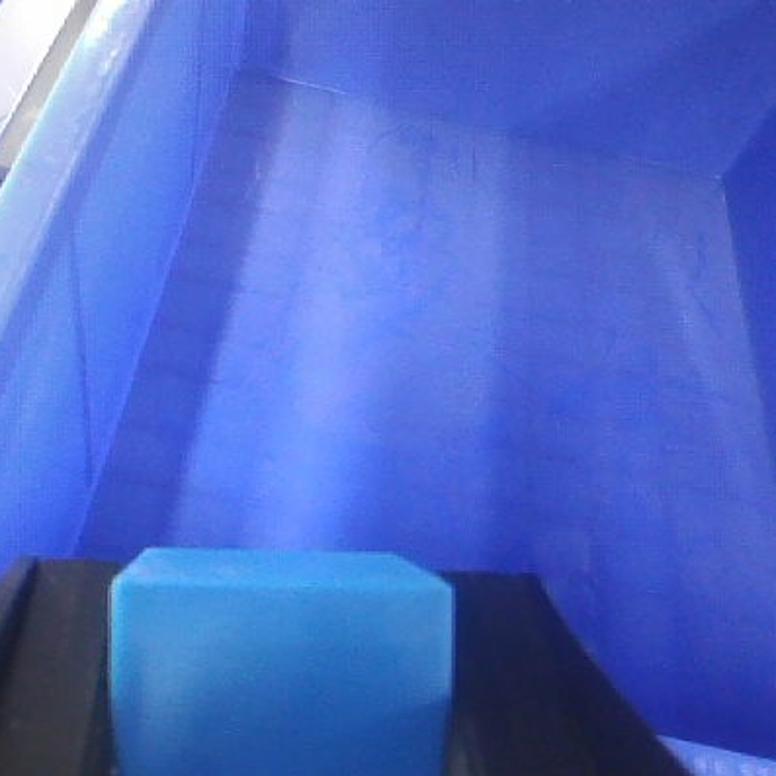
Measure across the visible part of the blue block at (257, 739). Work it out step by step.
Actual span: about 3.1 cm
Opposite edges: (116, 739), (442, 739)
Apparent span = 442 - 116 = 326 px
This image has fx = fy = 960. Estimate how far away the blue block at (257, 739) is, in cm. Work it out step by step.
Depth = focal length * actual span / apparent span = 960 * 3.1 / 326 = 9.1 cm
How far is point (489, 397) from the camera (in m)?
0.463
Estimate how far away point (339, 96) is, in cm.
58.2
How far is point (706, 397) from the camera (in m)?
0.480
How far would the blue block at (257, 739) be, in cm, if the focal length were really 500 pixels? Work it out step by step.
Depth = focal length * actual span / apparent span = 500 * 3.1 / 326 = 4.8 cm
